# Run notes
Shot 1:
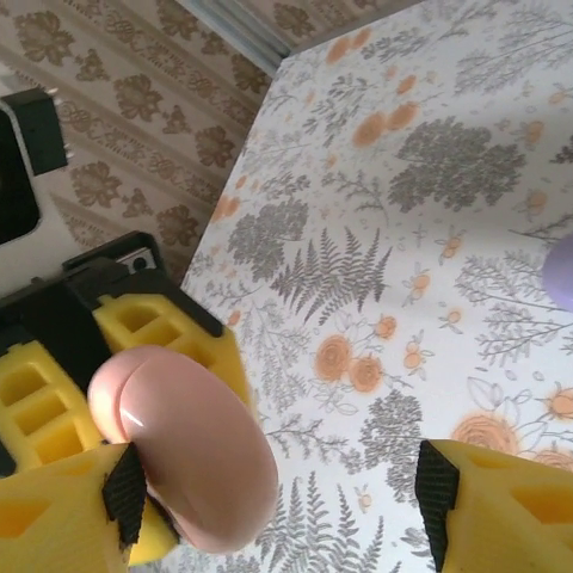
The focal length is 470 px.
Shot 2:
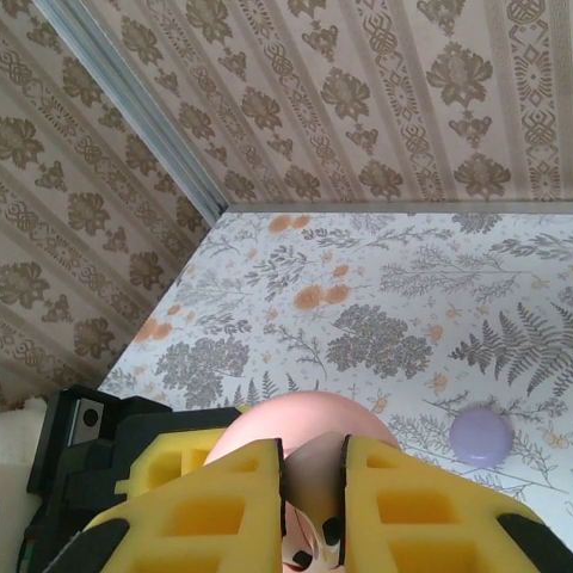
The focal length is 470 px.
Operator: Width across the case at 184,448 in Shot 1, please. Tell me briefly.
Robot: It's about 24 mm across.
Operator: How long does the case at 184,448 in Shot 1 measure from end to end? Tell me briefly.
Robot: Approximately 45 mm.
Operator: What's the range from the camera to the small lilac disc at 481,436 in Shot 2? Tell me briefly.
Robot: 379 mm from the camera.
